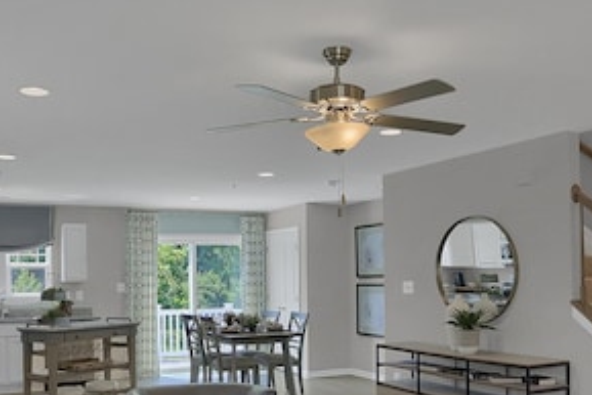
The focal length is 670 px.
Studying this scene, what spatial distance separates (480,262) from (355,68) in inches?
113

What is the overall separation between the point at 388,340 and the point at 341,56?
4.27 meters

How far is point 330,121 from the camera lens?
3.06 metres

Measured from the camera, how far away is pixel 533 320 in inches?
204

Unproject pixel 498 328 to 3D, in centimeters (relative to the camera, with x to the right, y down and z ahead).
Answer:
(166, 109, 545)

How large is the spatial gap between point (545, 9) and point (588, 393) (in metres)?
3.06

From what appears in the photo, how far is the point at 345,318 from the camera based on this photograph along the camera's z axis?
9.25m

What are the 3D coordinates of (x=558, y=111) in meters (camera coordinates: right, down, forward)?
(1.67, -0.53, 4.42)

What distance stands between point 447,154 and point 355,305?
388 cm

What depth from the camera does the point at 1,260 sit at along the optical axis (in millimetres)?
8716

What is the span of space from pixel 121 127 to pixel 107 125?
101mm

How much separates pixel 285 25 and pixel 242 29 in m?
0.19

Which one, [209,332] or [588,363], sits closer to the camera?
[588,363]

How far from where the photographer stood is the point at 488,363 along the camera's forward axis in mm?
4951

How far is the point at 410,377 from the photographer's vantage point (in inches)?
244

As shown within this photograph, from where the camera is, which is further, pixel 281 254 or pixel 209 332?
pixel 281 254

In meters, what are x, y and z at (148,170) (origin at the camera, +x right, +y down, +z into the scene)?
(-1.39, -0.23, 6.31)

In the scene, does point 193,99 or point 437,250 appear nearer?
point 193,99

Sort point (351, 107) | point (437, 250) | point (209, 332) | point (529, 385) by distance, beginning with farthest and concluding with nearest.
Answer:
point (209, 332) → point (437, 250) → point (529, 385) → point (351, 107)

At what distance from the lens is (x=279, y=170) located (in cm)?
640

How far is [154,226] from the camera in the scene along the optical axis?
9363mm

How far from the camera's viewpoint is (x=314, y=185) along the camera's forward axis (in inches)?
291

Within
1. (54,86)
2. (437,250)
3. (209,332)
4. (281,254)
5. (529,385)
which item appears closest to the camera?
(54,86)
